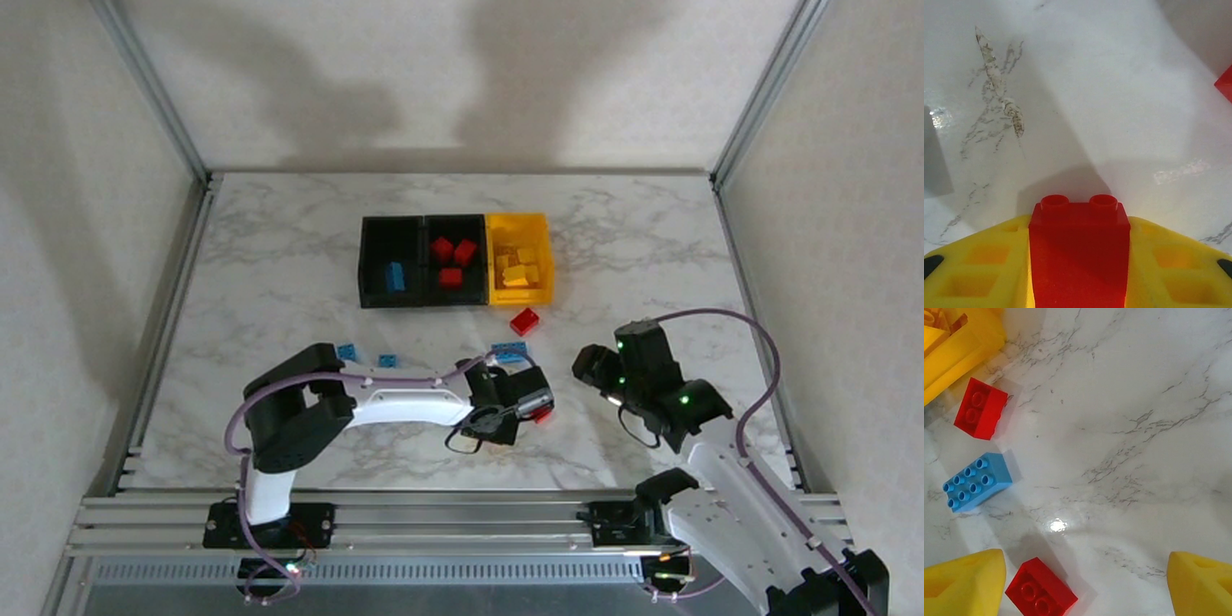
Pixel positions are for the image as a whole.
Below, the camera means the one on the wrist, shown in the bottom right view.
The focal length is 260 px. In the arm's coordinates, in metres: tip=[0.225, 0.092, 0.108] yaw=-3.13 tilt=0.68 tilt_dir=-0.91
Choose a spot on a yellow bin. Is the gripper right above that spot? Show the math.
Yellow bin: pixel (949, 360)
Where the gripper would land: (1147, 528)
Error right in the image ≈ -0.160 m
Error up in the image ≈ 0.141 m
Image right, in the arm's axes = (cos(yaw), sin(yaw)) = (cos(-3.13), sin(-3.13)) = (-1.000, -0.012)
Image up, in the arm's axes = (-sin(yaw), cos(yaw)) = (0.012, -1.000)
Move = error right × image right + error up × image up = -0.160 × (-1.000, -0.012) + 0.141 × (0.012, -1.000) = (0.162, -0.139) m
Goal = tip + move = (0.225, 0.092) + (0.162, -0.139) = (0.387, -0.047) m
Length of the move = √(0.162² + (-0.139)²) = 0.213 m
Lined up (within 0.02 m)? 0.213 ≥ 0.02, so no
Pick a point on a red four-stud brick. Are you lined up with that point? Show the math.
Red four-stud brick: pixel (1040, 593)
Where the gripper would land: (1147, 528)
Error right in the image ≈ -0.078 m
Error up in the image ≈ -0.051 m
Image right, in the arm's axes = (cos(yaw), sin(yaw)) = (cos(-3.13), sin(-3.13)) = (-1.000, -0.012)
Image up, in the arm's axes = (-sin(yaw), cos(yaw)) = (0.012, -1.000)
Move = error right × image right + error up × image up = -0.078 × (-1.000, -0.012) + (-0.051) × (0.012, -1.000) = (0.077, 0.052) m
Goal = tip + move = (0.225, 0.092) + (0.077, 0.052) = (0.302, 0.144) m
Length of the move = √(0.077² + 0.052²) = 0.093 m
Lined up (within 0.02 m)? 0.093 ≥ 0.02, so no
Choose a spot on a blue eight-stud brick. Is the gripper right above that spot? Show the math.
Blue eight-stud brick: pixel (976, 481)
Where the gripper would land: (1147, 528)
Error right in the image ≈ -0.145 m
Error up in the image ≈ 0.034 m
Image right, in the arm's axes = (cos(yaw), sin(yaw)) = (cos(-3.13), sin(-3.13)) = (-1.000, -0.012)
Image up, in the arm's axes = (-sin(yaw), cos(yaw)) = (0.012, -1.000)
Move = error right × image right + error up × image up = -0.145 × (-1.000, -0.012) + 0.034 × (0.012, -1.000) = (0.145, -0.032) m
Goal = tip + move = (0.225, 0.092) + (0.145, -0.032) = (0.370, 0.060) m
Length of the move = √(0.145² + (-0.032)²) = 0.148 m
Lined up (within 0.02 m)? 0.148 ≥ 0.02, so no
